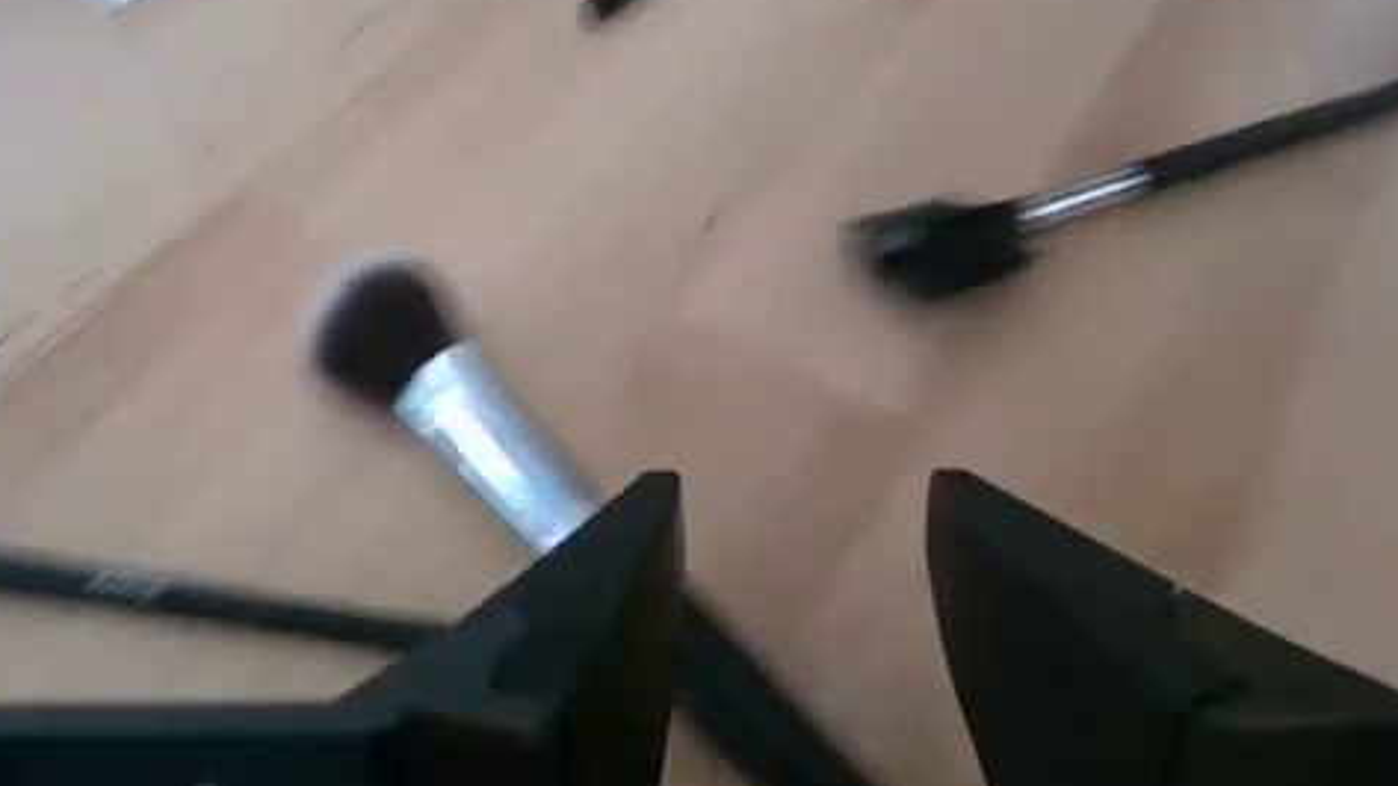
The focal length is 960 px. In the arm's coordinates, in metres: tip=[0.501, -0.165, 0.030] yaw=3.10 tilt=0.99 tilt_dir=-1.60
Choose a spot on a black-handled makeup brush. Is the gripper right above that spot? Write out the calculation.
Black-handled makeup brush: at (938, 246)
Spot straight below the gripper: (804, 614)
Error right in the picture ~ 0.024 m
Error up in the picture ~ 0.056 m
Picture right, in the arm's axes = (cos(yaw), sin(yaw)) = (cos(3.10), sin(3.10)) = (-0.999, 0.042)
Picture up, in the arm's axes = (-sin(yaw), cos(yaw)) = (-0.042, -0.999)
Move = error right * picture right + error up * picture up = 0.024 * (-0.999, 0.042) + 0.056 * (-0.042, -0.999) = (-0.026, -0.055) m
Goal = tip + move = (0.501, -0.165) + (-0.026, -0.055) = (0.475, -0.220) m
Length of the move = sqrt((-0.026)**2 + (-0.055)**2) = 0.061 m
Lined up (within 0.02 m)? 0.061 >= 0.02, so no
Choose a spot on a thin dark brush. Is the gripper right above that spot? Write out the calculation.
Thin dark brush: at (385, 329)
Spot straight below the gripper: (804, 614)
Error right in the picture ~ -0.068 m
Error up in the picture ~ 0.050 m
Picture right, in the arm's axes = (cos(yaw), sin(yaw)) = (cos(3.10), sin(3.10)) = (-0.999, 0.042)
Picture up, in the arm's axes = (-sin(yaw), cos(yaw)) = (-0.042, -0.999)
Move = error right * picture right + error up * picture up = -0.068 * (-0.999, 0.042) + 0.050 * (-0.042, -0.999) = (0.066, -0.053) m
Goal = tip + move = (0.501, -0.165) + (0.066, -0.053) = (0.567, -0.218) m
Length of the move = sqrt(0.066**2 + (-0.053)**2) = 0.085 m
Lined up (within 0.02 m)? 0.085 >= 0.02, so no
